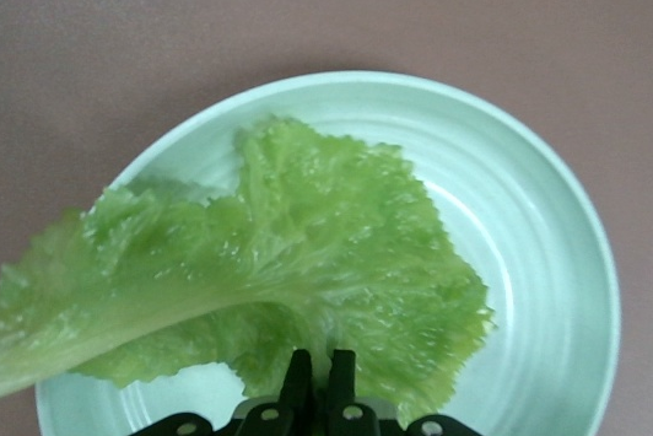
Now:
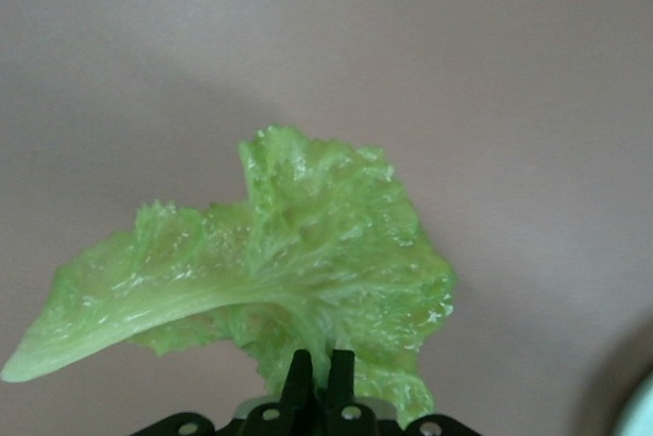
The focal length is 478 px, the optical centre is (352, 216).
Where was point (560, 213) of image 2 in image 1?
out of view
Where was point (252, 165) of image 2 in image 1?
moved
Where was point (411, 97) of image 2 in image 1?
out of view
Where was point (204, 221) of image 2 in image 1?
moved
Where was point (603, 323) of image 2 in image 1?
[79, 84]
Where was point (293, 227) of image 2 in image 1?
moved
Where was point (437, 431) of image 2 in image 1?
on the gripper
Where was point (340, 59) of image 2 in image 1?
out of view
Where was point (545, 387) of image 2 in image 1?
out of view
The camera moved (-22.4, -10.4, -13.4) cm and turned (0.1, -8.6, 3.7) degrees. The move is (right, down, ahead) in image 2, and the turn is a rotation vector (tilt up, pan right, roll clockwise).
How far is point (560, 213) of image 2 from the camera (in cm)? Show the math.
Match in image 1: out of view, so can't triangulate
Depth ≈ 28.4 cm
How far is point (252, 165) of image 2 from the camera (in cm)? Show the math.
Match in image 1: it moved, so can't triangulate
Depth ≈ 16.0 cm
